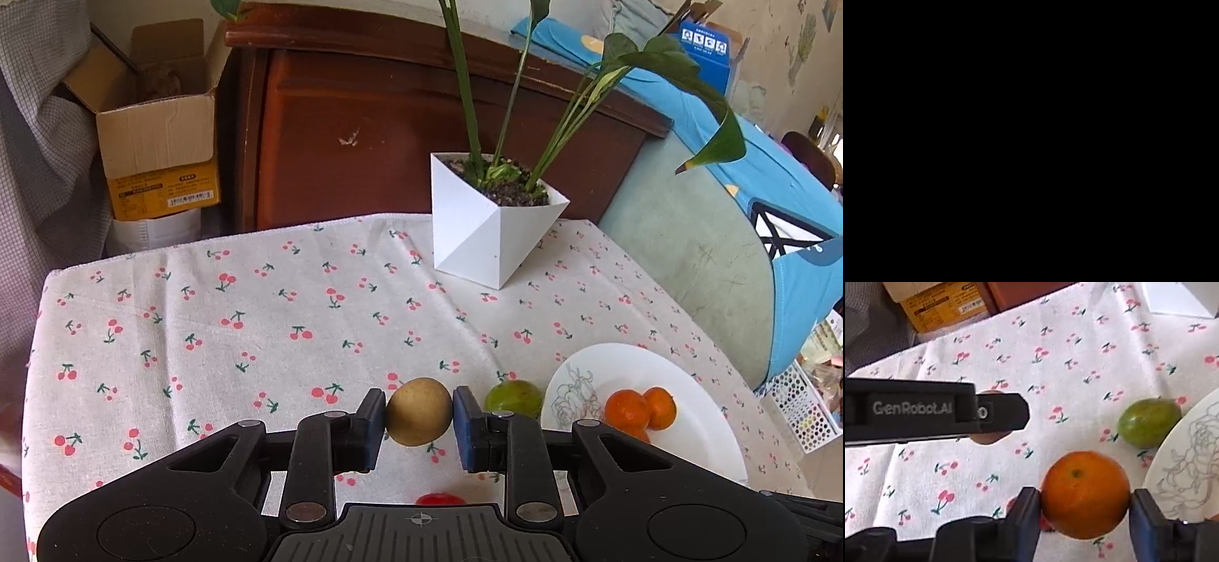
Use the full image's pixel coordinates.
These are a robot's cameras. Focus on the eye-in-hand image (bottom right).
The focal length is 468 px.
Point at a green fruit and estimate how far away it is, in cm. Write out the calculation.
Position in the image: (1149, 421)
Edges: (1128, 445), (1164, 398)
Span in pixels = √((1164 - 1128)² + (445 - 398)²) = 59 px
Real span ≈ 3.2 cm
Distance = focal length × real span / span in pixels = 468 × 3.2 / 59 = 25.4 cm
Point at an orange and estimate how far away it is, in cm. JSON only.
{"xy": [1086, 493], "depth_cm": 13.2}
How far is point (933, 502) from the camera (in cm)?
27.5
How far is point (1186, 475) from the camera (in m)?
0.224
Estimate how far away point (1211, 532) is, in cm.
8.9
